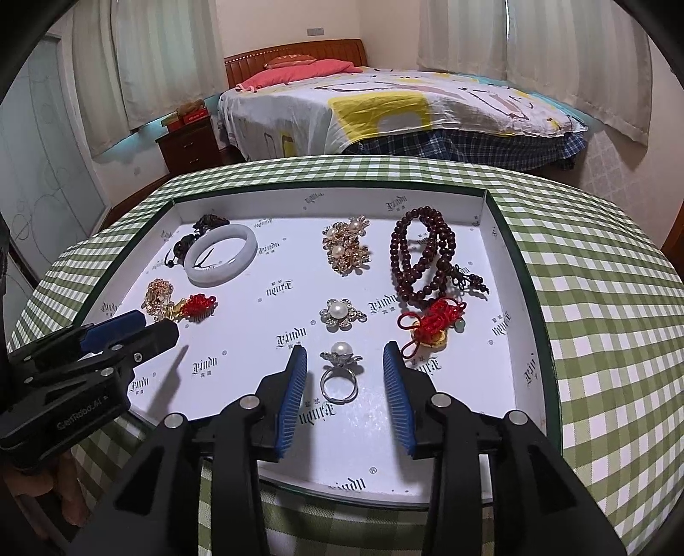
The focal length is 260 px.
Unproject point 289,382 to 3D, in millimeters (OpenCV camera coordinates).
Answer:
(-21, 35, 91)

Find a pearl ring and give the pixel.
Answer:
(339,372)

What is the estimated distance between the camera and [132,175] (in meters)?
1.62

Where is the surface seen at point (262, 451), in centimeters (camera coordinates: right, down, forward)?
(-2.4, 4.7, 6.2)

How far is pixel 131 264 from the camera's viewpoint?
199 millimetres

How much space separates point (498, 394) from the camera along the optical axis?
0.369 feet

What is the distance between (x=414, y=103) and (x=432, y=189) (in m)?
0.36

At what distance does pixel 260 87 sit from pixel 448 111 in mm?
1598

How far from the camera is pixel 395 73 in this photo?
120.7 cm

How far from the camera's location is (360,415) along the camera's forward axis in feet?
0.39

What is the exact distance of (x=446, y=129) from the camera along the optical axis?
464 mm

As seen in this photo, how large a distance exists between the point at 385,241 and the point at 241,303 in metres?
0.12

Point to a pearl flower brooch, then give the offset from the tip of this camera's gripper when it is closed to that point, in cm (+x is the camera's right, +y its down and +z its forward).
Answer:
(340, 314), offset (-0.4, -2.1, 2.4)

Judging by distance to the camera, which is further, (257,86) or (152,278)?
(257,86)

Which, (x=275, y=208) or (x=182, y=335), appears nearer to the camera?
(x=182, y=335)

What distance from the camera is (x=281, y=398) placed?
8.2cm

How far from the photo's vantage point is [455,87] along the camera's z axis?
2.078 feet

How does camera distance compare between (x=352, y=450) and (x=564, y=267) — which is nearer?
(x=352, y=450)

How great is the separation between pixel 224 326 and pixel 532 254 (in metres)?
0.25
